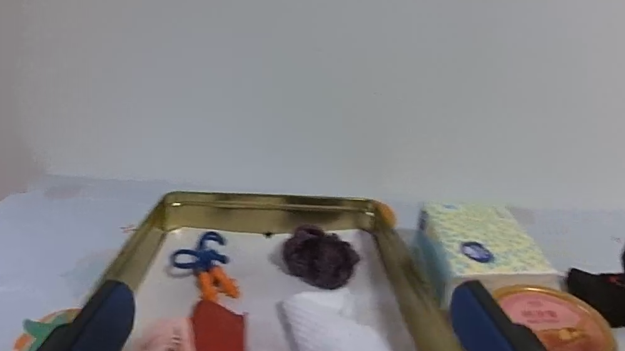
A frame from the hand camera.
(1) What horizontal direction, left or right, takes the dark purple scrunchie to the gold tin tray near 216,212 in this picture?
Solution: Left.
(2) Is the dark purple scrunchie narrow enough for a 2 centimeters grip? Write 1 for yes and 0 for no.
Solution: 0
